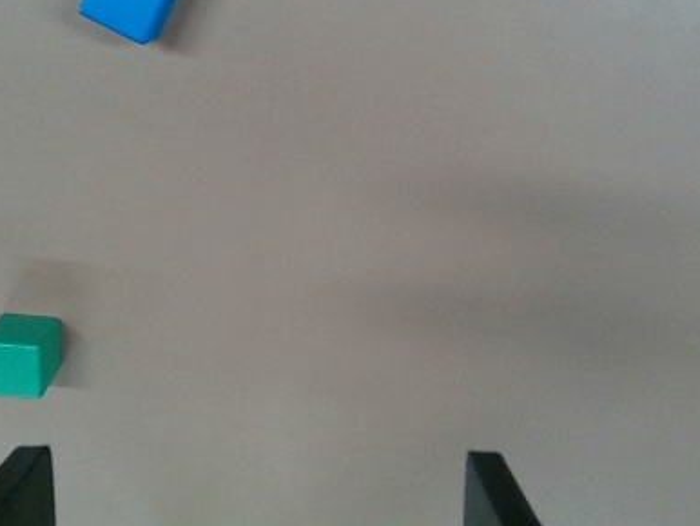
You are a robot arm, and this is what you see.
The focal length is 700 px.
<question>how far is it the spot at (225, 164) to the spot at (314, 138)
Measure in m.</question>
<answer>0.073 meters.</answer>
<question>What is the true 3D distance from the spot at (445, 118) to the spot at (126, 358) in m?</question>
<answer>0.339 meters.</answer>
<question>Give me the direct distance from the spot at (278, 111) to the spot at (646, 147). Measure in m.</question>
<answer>0.297 meters.</answer>
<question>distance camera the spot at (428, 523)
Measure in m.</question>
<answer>0.701 meters.</answer>
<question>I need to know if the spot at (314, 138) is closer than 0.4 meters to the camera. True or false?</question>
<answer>False.</answer>
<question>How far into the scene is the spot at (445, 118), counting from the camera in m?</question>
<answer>0.550 meters.</answer>
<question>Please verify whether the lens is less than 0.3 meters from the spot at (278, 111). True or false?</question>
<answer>False.</answer>
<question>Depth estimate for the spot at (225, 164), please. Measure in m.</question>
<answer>0.550 meters.</answer>
